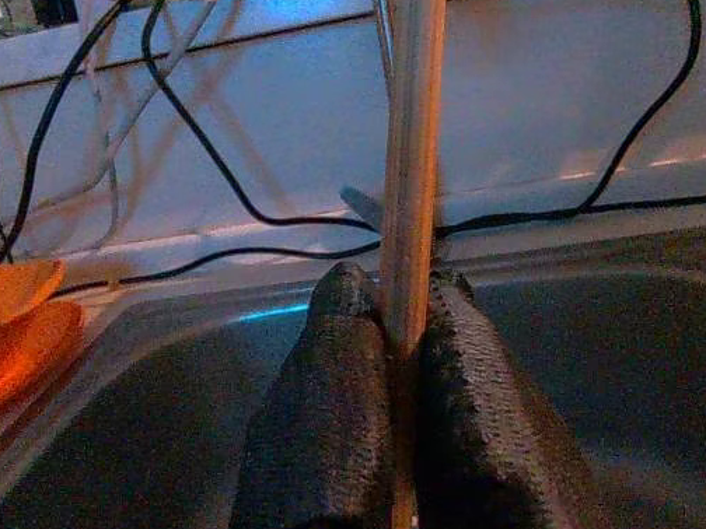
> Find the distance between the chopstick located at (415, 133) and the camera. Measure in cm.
7.9 centimeters
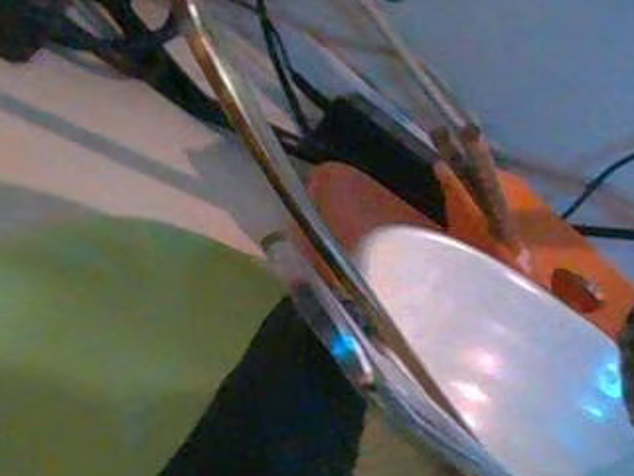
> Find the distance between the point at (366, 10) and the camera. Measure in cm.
52.8 centimeters
